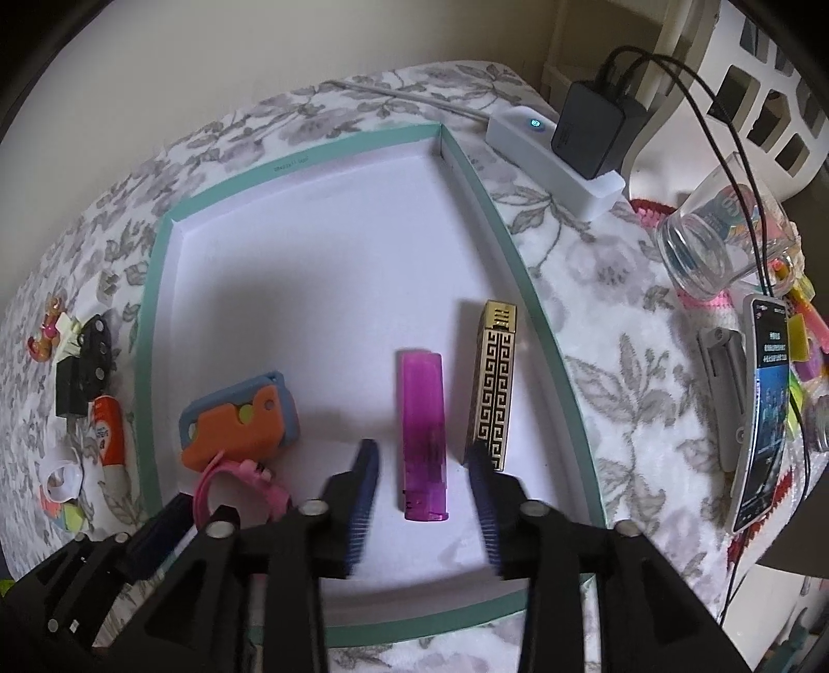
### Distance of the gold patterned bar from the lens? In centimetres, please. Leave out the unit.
14.6

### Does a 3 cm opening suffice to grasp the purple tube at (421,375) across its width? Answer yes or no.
Yes

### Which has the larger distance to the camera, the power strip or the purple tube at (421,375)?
power strip

